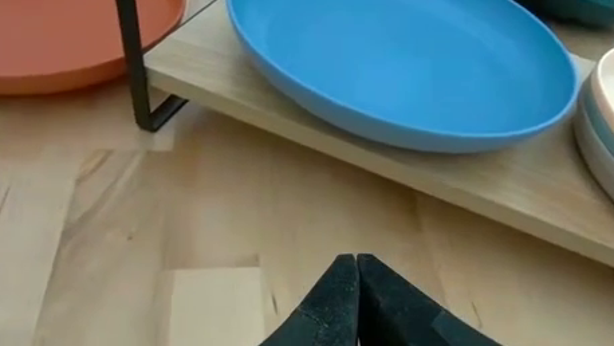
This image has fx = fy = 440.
Of the two, pixel [256, 117] and pixel [389, 140], the farther is pixel [256, 117].
Of the two, pixel [169, 145] and the shelf @ [481, 187], the farther is pixel [169, 145].
Of the two, pixel [189, 83] and pixel [393, 50], the farther is pixel [393, 50].
The picture puts pixel [211, 165] at a depth of 25 centimetres.
The camera sees pixel [343, 54] at a depth of 26 centimetres.
The segment joining pixel [393, 50] and the shelf @ [481, 187] has a length of 11 centimetres.
In the real scene, pixel [389, 140] and pixel [189, 83] are separated by 11 centimetres, point to point.
